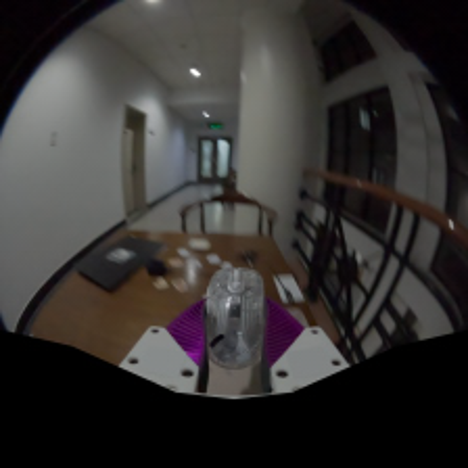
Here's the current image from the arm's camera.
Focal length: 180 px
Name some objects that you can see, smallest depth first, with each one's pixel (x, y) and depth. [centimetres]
- small white card: [159, 283], 45.6 cm
- small white card: [180, 285], 45.8 cm
- black laptop: [107, 268], 46.1 cm
- small white card: [287, 278], 50.4 cm
- small white card: [176, 262], 56.3 cm
- small white card: [193, 262], 57.2 cm
- small white card: [214, 260], 59.2 cm
- wooden chair: [235, 197], 142.9 cm

